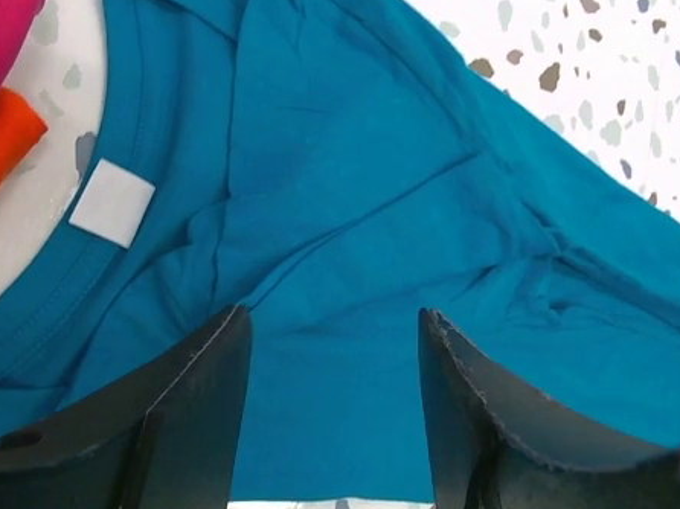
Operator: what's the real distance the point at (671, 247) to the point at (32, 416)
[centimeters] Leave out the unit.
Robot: 40.4
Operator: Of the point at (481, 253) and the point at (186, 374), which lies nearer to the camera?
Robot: point at (186, 374)
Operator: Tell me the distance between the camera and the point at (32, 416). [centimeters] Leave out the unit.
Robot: 20.6
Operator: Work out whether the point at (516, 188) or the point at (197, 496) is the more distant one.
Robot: point at (516, 188)
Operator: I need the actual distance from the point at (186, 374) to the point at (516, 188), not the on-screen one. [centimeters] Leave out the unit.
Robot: 26.1
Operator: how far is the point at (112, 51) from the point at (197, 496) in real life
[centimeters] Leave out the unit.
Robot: 18.0
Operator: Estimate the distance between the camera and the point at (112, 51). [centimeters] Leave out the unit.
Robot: 22.3
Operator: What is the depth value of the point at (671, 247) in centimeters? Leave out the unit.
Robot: 41.4
